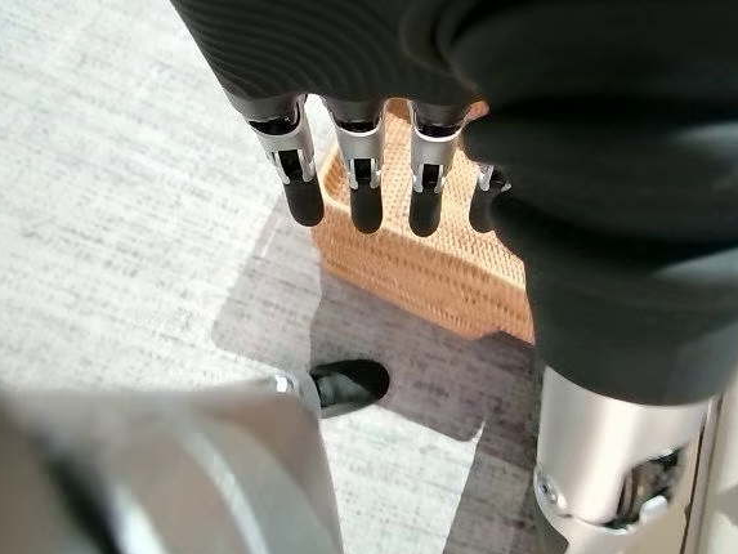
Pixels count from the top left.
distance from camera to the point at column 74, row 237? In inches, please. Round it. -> 22 inches
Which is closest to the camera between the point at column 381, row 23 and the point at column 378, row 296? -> the point at column 381, row 23
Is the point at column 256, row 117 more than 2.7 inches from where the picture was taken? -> yes
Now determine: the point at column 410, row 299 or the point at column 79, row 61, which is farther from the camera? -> the point at column 79, row 61
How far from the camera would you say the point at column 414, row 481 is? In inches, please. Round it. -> 21 inches
